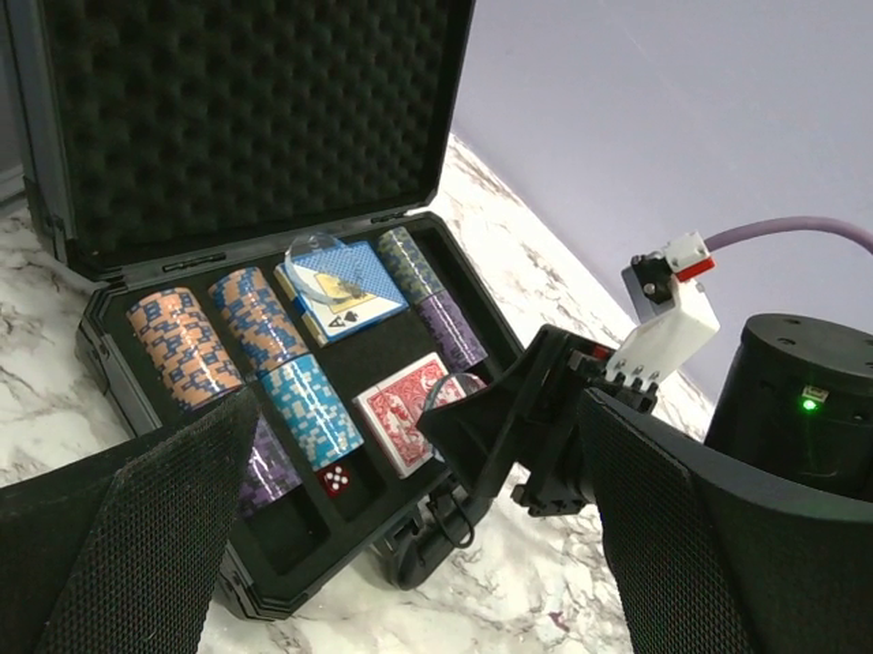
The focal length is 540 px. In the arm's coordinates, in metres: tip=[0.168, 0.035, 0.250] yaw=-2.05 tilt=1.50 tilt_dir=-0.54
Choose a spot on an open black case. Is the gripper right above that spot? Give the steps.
Open black case: pixel (247, 124)
Going straight down, the gripper lands at: (166, 552)
Offset right in the image ≈ -0.046 m, ignoring height (the point only appears right of the landing spot because of the viewpoint)
Offset up in the image ≈ 0.244 m
Image right, in the arm's axes = (cos(yaw), sin(yaw)) = (cos(-2.05), sin(-2.05)) = (-0.461, -0.887)
Image up, in the arm's axes = (-sin(yaw), cos(yaw)) = (0.887, -0.461)
Move = offset right × image right + offset up × image up = -0.046 × (-0.461, -0.887) + 0.244 × (0.887, -0.461) = (0.238, -0.072) m
New position = tip + move = (0.168, 0.035) + (0.238, -0.072) = (0.406, -0.037) m
Length of the move = √(0.238² + (-0.072)²) = 0.249 m
Lined up (within 0.02 m)? 0.249 ≥ 0.02, so no
